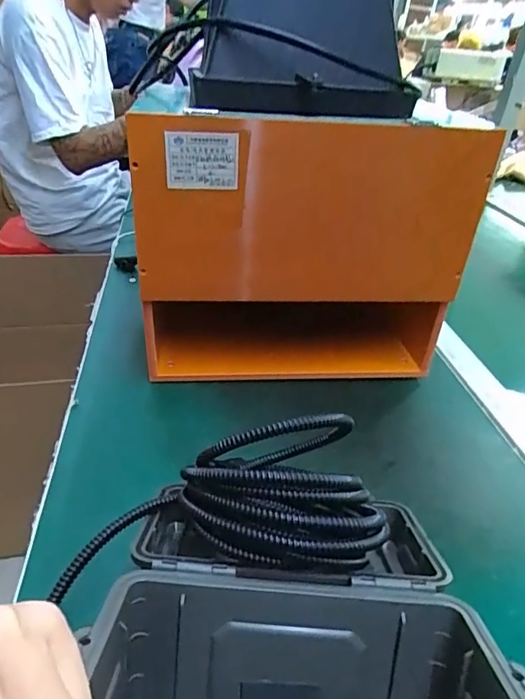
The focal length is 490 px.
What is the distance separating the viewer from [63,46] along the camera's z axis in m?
1.205

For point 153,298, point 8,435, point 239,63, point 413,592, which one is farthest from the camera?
point 8,435

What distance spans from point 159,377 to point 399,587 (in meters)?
0.304

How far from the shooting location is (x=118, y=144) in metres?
1.122

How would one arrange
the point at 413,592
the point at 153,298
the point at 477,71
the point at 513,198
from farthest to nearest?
the point at 477,71, the point at 513,198, the point at 153,298, the point at 413,592

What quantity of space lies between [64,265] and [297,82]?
1.148m

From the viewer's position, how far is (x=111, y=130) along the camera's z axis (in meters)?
1.095

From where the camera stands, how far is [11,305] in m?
1.380

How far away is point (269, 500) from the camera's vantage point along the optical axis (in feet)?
0.810

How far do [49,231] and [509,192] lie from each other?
1.272 metres

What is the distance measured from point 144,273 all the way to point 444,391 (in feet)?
1.066

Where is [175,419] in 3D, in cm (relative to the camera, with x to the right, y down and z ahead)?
(-8.3, 6.6, 45.8)

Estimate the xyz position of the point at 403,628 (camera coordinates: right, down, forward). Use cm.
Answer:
(7.0, 13.9, 24.0)

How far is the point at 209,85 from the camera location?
0.381 meters

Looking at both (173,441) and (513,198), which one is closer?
(173,441)

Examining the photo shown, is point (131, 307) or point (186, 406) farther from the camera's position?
point (131, 307)

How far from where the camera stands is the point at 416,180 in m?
0.408

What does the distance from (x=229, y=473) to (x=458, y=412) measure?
323mm

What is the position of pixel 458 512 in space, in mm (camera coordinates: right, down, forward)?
(157, 131, 391)

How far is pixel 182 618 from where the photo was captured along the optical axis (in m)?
0.239

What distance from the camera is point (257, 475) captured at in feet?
0.796

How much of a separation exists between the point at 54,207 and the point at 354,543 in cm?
128.2
